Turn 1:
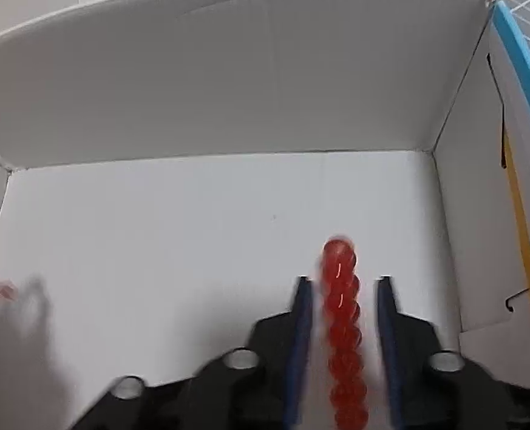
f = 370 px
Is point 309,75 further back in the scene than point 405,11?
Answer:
Yes.
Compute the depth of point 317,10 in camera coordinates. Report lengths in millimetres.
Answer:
134 millimetres.
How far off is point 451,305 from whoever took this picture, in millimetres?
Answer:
176 millimetres.
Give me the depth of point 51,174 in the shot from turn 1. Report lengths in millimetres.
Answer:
251 millimetres.
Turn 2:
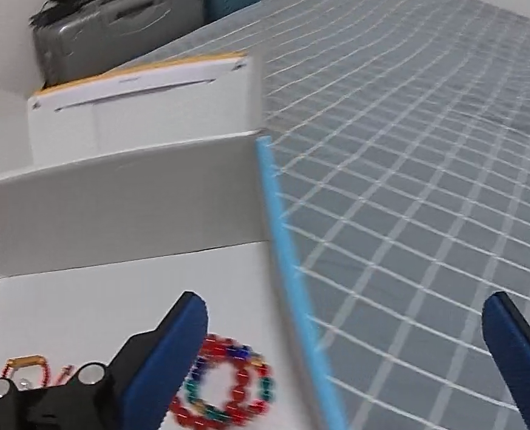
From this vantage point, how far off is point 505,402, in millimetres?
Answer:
213 millimetres.
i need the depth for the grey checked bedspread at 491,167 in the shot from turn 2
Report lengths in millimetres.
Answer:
418 millimetres.
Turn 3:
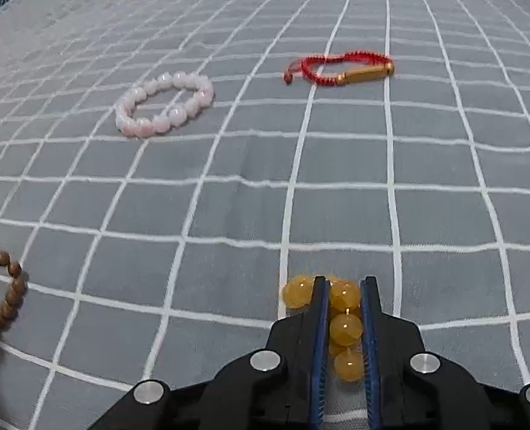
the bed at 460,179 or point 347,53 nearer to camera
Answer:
The bed at 460,179.
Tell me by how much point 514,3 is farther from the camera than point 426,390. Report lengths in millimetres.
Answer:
324 millimetres.
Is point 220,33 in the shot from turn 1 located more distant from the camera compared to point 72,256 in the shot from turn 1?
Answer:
No.
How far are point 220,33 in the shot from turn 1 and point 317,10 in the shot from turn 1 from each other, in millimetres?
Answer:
43 millimetres.
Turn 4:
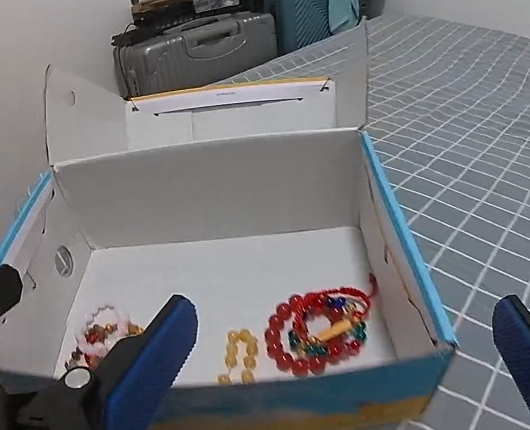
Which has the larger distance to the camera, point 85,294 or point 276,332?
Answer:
Point 85,294.
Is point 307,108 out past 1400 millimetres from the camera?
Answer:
No.
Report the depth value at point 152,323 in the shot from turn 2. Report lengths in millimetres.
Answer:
303 millimetres.
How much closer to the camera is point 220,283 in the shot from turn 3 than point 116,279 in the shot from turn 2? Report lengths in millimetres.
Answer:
181 millimetres.
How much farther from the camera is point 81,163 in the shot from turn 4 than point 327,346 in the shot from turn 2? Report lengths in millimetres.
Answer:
85 millimetres.
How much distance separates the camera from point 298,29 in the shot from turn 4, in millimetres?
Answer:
1068 millimetres.
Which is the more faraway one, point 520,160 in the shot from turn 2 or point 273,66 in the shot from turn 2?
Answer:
Point 273,66 in the shot from turn 2.
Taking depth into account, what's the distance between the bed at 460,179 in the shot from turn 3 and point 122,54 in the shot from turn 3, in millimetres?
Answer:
343 millimetres.
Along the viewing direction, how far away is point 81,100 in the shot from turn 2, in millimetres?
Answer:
466 millimetres.
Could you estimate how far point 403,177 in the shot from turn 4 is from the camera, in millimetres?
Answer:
472 millimetres.
